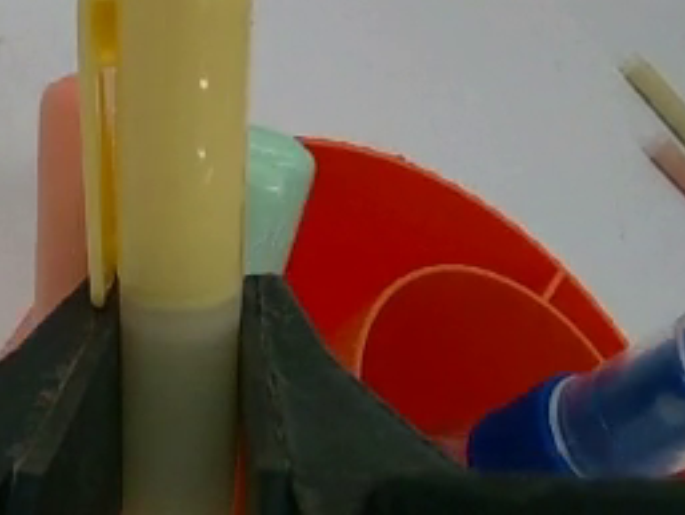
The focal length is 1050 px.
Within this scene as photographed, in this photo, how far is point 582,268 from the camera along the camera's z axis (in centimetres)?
40.4

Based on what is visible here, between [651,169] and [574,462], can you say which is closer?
[574,462]

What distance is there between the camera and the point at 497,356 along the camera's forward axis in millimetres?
195

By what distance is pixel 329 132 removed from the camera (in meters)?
0.364

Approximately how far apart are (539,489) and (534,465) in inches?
4.96

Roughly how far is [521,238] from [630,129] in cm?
26.5

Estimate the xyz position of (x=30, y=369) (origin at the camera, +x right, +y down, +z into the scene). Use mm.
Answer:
(-31, 11, 102)

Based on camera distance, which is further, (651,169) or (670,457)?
(651,169)

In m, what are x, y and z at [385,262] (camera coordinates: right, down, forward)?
(0.009, 0.001, 0.236)

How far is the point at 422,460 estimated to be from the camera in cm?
8.5

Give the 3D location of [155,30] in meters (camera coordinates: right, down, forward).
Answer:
(-0.019, -0.023, 0.105)

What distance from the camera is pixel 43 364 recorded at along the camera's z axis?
0.104m

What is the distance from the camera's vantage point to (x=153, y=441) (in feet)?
0.425

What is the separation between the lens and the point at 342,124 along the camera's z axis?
14.54 inches

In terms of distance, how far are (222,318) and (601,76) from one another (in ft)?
1.293

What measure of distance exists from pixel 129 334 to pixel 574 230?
1.022 feet

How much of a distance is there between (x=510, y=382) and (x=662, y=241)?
0.877 feet

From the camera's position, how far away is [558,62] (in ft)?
1.543

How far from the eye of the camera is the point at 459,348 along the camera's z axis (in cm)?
19.2

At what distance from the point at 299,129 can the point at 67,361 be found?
0.846 feet
